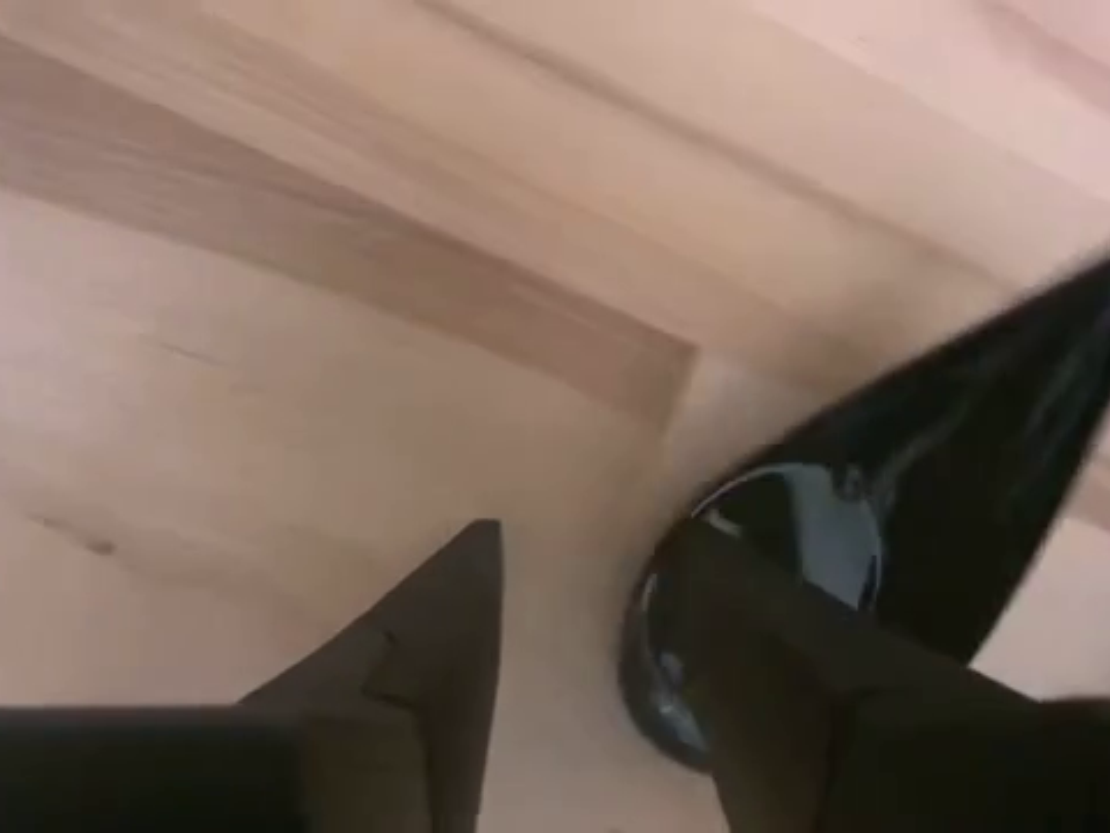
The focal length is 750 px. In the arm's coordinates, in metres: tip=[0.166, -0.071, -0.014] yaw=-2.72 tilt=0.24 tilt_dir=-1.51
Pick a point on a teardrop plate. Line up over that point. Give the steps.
Teardrop plate: pixel (942, 440)
Where the gripper would land: (585, 541)
Error right in the image ≈ 0.039 m
Error up in the image ≈ 0.020 m
Image right, in the arm's axes = (cos(yaw), sin(yaw)) = (cos(-2.72), sin(-2.72)) = (-0.912, -0.409)
Image up, in the arm's axes = (-sin(yaw), cos(yaw)) = (0.409, -0.912)
Move = error right × image right + error up × image up = 0.039 × (-0.912, -0.409) + 0.020 × (0.409, -0.912) = (-0.027, -0.034) m
Goal = tip + move = (0.166, -0.071) + (-0.027, -0.034) = (0.139, -0.105) m
Length of the move = √((-0.027)² + (-0.034)²) = 0.043 m
Lined up to begin with (within 0.02 m)? 0.043 ≥ 0.02, so no
